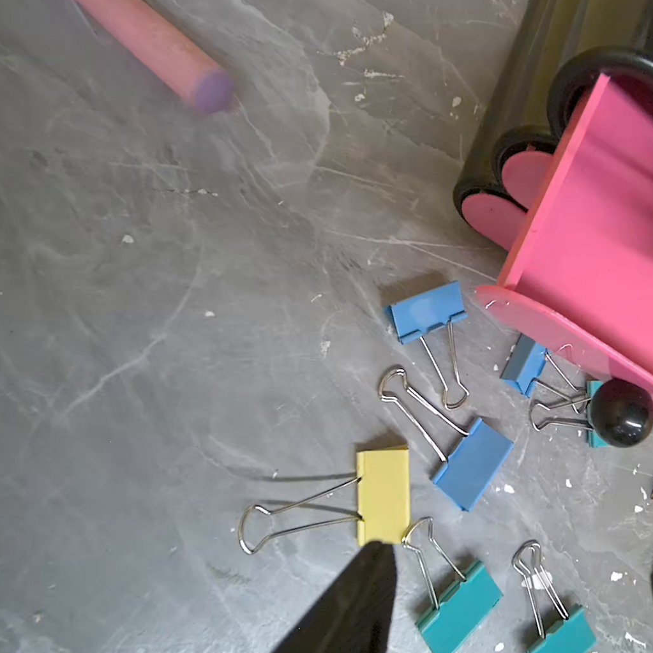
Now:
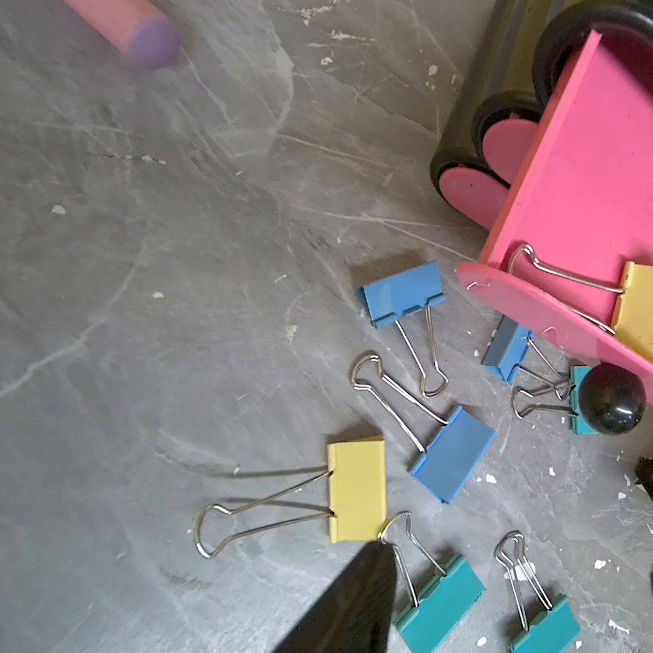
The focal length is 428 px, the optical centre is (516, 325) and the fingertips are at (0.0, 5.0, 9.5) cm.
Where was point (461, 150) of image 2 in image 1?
[482, 178]
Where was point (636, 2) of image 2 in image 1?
[640, 48]
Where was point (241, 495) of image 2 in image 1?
[278, 498]
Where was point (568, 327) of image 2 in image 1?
[581, 344]
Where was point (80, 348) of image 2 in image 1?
[143, 361]
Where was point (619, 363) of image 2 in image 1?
[630, 379]
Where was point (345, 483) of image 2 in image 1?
[372, 489]
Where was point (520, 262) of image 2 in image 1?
[535, 283]
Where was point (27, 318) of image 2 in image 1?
[100, 335]
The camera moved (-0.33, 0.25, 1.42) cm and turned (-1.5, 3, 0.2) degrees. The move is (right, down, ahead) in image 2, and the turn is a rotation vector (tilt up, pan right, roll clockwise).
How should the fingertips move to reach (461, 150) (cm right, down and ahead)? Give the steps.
Match in image 1: (482, 178)
Lens distortion: small, but non-square pixels can throw off triangulation
Depth by eye: about 25.5 cm
Right of the camera: about -3.3 cm
Down from the camera: about -9.8 cm
From the fingertips = (right, down, depth) - fingertips = (-3.3, -9.8, 25.5) - (0.0, 5.0, 9.5) = (-3.3, -14.8, 16.0) cm
Would closing now pinch that exact spot? no
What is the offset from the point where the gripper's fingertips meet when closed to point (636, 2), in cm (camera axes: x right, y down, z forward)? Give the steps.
Match in image 1: (640, 48)
Lens distortion: small
Without the rotation = (640, 48) rotated by (1.5, -3, -0.2) degrees = (617, 35)
Parallax in y = 35 - 2 = 33 px
Pixels from centre = 35 - 325 = -290 px
Depth = (focal length * move down - pixels from centre * move ahead) / parallax = (428 * 0.25 - (-290) * 1.42) / 33 = (107 - (-411.8)) / 33 = 518.8 / 33 = 15.7 cm
Right of the camera: about 4.4 cm
Down from the camera: about -11.1 cm
From the fingertips = (right, down, depth) - fingertips = (4.4, -11.1, 15.7) - (0.0, 5.0, 9.5) = (4.4, -16.1, 6.2) cm
Would closing now pinch that exact spot? no
